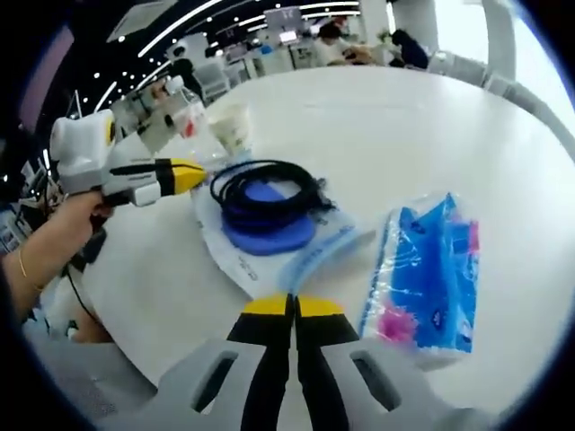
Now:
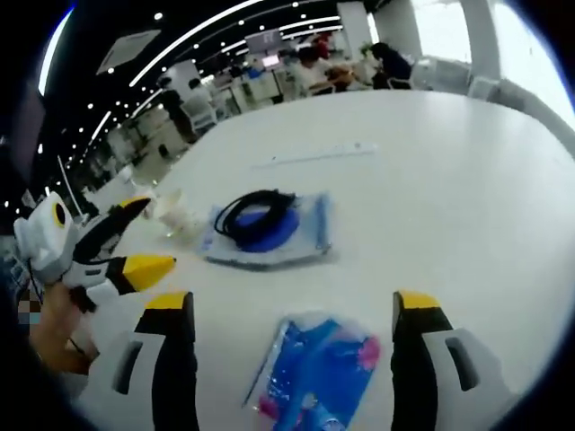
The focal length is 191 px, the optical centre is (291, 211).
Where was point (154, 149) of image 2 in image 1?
[158, 119]
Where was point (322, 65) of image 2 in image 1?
[341, 44]
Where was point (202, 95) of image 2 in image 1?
[217, 64]
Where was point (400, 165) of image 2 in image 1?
[441, 119]
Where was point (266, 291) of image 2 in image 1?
[359, 192]
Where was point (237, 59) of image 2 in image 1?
[249, 35]
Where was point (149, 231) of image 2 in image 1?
hidden
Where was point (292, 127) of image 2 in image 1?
[333, 84]
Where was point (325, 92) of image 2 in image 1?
hidden
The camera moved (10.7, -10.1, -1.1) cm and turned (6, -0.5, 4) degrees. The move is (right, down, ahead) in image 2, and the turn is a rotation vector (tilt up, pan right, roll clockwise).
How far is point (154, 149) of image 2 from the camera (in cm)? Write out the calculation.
Match in image 1: (158, 119)
Lens distortion: too large to triangulate
Estimated depth ≈ 385.2 cm
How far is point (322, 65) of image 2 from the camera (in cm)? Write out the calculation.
Match in image 1: (341, 44)
Lens distortion: too large to triangulate
Estimated depth ≈ 164.9 cm
